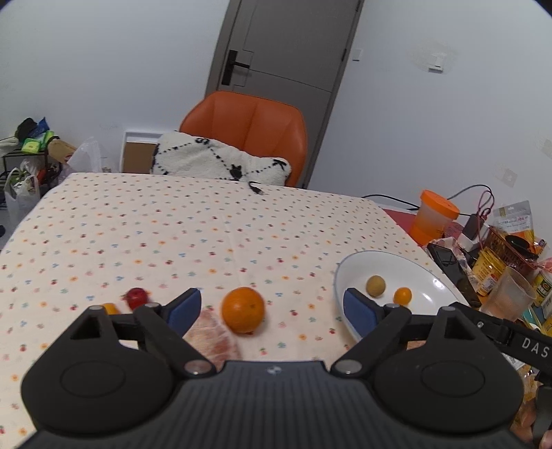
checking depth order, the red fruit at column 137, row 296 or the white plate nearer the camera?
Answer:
the red fruit
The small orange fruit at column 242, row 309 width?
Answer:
3.9 centimeters
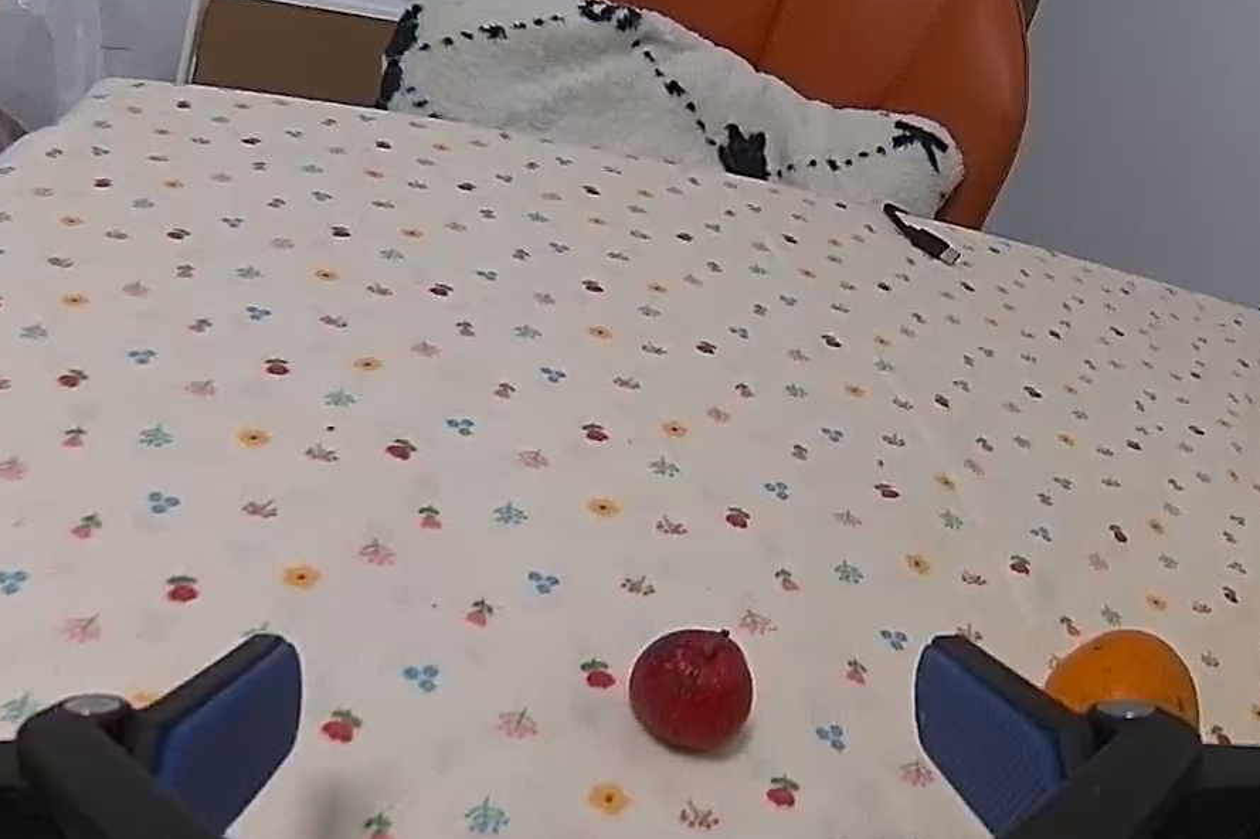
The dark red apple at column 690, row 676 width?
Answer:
2.5 centimeters
